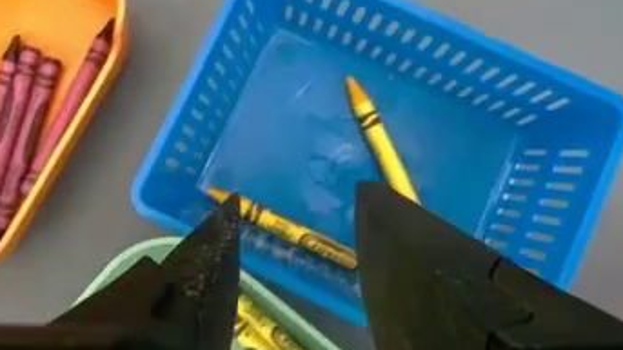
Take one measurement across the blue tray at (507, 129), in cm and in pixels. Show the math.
True span ≈ 15.0 cm
Edges: (190, 72), (586, 239)
Span in pixels = √((586 - 190)² + (239 - 72)²) = 430 px
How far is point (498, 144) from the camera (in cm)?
26.1
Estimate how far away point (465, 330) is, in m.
0.064
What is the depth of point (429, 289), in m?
0.073
